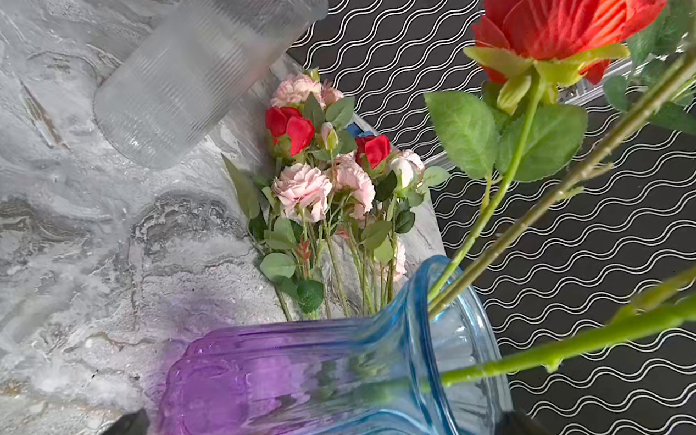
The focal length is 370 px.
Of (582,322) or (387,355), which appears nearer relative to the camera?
(387,355)

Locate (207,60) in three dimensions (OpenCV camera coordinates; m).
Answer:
(-0.102, -0.105, 0.260)

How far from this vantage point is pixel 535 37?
0.19 m

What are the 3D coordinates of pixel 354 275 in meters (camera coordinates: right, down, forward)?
(0.007, 0.079, 0.547)

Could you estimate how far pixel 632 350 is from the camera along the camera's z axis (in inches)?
27.65

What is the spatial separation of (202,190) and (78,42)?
0.16 m

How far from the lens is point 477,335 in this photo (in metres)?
0.22

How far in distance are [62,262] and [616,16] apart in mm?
347

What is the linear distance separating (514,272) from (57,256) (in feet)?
2.79

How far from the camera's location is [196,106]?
0.930ft

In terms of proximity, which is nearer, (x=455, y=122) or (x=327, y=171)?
(x=455, y=122)

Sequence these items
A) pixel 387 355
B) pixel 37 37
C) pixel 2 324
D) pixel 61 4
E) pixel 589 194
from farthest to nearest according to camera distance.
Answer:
1. pixel 589 194
2. pixel 61 4
3. pixel 37 37
4. pixel 2 324
5. pixel 387 355

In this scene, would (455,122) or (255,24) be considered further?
(255,24)

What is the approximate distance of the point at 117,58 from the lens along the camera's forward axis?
0.34 m

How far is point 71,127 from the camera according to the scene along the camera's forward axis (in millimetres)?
280

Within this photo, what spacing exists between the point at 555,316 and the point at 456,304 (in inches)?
27.05

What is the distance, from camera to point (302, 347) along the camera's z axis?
221 mm

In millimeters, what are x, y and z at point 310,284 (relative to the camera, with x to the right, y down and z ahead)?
(-44, 69, 409)

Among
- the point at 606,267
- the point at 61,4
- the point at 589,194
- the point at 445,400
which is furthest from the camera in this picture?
the point at 589,194

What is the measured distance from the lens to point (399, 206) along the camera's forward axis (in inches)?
23.24

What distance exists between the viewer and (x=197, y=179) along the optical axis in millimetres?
368

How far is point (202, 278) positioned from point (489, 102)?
0.883 feet

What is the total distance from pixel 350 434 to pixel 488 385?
0.248 ft
